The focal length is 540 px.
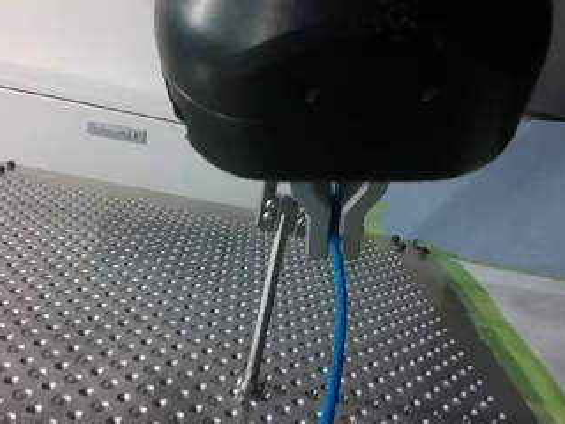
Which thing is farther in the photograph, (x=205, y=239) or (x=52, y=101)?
(x=52, y=101)

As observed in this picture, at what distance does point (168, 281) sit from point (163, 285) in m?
0.01

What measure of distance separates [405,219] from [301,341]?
59.2cm

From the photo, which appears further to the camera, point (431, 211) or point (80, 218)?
point (431, 211)

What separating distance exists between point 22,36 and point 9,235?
1011 mm

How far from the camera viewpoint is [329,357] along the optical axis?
0.38 metres

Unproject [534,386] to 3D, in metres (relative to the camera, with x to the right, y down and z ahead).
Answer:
(0.193, 0.133, 0.406)

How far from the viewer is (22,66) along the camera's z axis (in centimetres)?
128.6

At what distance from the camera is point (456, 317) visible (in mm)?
503

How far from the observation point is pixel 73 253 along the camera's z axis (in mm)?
462

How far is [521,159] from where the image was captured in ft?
3.47

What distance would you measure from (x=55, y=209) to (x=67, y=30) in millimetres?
903

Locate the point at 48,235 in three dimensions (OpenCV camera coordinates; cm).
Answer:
(-21.1, 2.2, 48.8)

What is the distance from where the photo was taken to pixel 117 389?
0.30 meters

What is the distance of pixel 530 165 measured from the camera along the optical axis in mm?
1045

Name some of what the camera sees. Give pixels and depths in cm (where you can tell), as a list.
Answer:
- perforated table (43, 292): 38.9 cm
- blue cable (341, 302)
- thin metal post (263, 301): 31.2 cm

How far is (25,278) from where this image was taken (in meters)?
0.40

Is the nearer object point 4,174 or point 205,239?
point 205,239
